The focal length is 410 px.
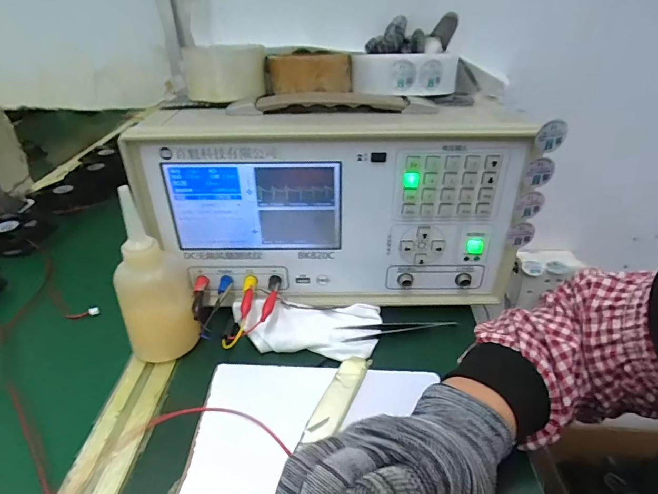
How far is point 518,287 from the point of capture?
0.60m

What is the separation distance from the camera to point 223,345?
373mm

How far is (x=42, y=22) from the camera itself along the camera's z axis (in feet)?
1.53

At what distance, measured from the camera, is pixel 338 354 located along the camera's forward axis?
0.39 meters

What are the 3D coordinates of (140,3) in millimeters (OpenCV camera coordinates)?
(-205, -264, 447)

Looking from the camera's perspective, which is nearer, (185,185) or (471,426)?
(471,426)

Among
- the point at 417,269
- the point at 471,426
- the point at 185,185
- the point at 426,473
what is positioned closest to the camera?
the point at 426,473

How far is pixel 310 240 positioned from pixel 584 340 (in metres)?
0.24

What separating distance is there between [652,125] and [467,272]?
0.990 feet

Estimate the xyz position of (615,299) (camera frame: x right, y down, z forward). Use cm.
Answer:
(21.1, 3.9, 30.3)

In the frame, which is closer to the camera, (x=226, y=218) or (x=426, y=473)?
(x=426, y=473)

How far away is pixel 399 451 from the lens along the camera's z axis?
18.1 centimetres

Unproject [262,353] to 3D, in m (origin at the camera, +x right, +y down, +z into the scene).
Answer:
(-0.063, 0.102, 0.395)

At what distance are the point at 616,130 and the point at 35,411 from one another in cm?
67.4

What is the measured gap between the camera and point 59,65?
0.50 meters

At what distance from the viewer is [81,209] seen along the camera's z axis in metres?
0.62

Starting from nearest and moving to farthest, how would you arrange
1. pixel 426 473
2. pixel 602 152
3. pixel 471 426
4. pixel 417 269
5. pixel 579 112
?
pixel 426 473
pixel 471 426
pixel 417 269
pixel 579 112
pixel 602 152

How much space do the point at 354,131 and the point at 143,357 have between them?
28.0 cm

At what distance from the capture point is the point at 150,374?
37.9 centimetres

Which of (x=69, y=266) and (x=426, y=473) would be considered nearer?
(x=426, y=473)

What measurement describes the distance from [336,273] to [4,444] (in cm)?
33.8

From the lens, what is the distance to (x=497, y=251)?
0.40 metres

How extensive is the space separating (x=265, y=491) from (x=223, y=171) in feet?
0.82
